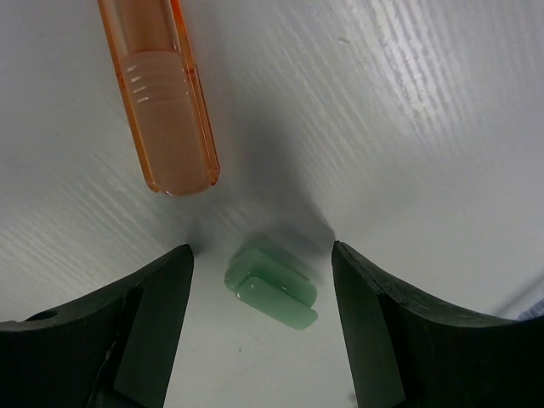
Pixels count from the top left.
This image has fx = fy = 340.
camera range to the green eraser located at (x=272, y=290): 5.8 inches
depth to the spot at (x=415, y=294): 3.4 inches
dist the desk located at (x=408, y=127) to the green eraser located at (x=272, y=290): 3.4 inches
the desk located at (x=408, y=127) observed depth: 5.0 inches
